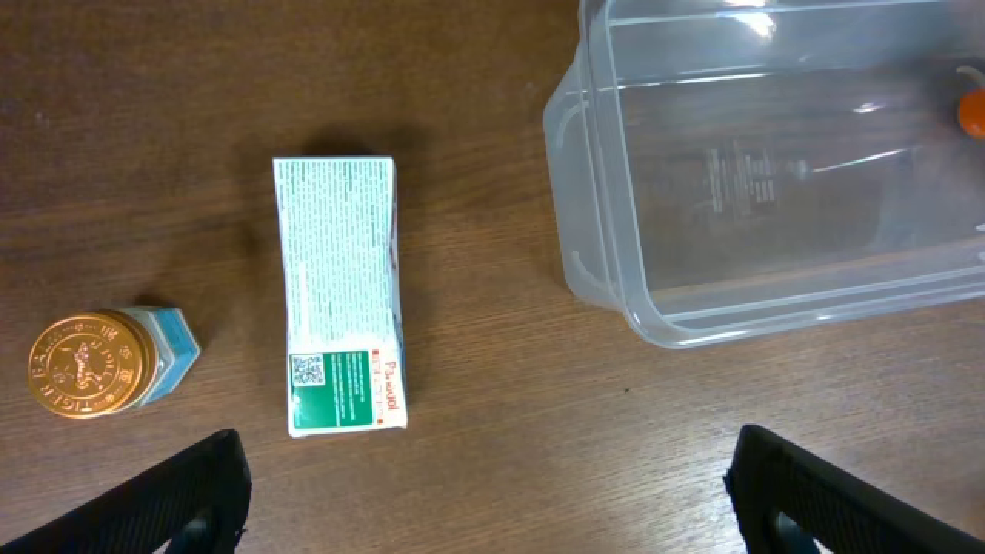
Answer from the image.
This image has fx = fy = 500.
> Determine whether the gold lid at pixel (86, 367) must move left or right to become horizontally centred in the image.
right
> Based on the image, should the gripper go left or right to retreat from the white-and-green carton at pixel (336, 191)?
right
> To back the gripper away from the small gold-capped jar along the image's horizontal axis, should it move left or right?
right
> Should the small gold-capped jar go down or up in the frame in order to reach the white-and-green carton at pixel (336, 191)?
up
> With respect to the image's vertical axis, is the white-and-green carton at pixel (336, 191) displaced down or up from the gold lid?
up
